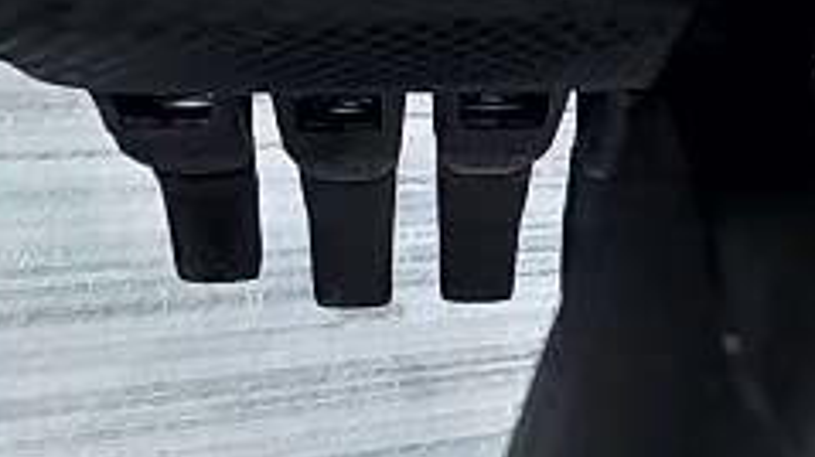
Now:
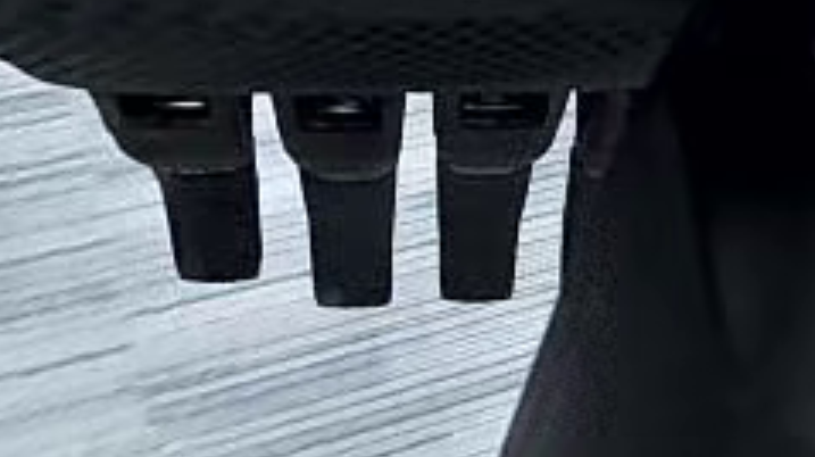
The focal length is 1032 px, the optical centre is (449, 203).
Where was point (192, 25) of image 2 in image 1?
on the gripper
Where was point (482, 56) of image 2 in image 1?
on the gripper
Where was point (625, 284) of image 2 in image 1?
on the gripper
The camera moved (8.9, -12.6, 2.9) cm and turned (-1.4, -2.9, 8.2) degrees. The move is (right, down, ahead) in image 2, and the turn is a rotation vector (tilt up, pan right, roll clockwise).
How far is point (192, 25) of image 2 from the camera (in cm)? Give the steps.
In image 1: it moves with the camera, so can't triangulate
Depth by eye ~ 7.6 cm
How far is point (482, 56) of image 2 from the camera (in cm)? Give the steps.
In image 1: it moves with the camera, so can't triangulate
Depth by eye ~ 8.3 cm
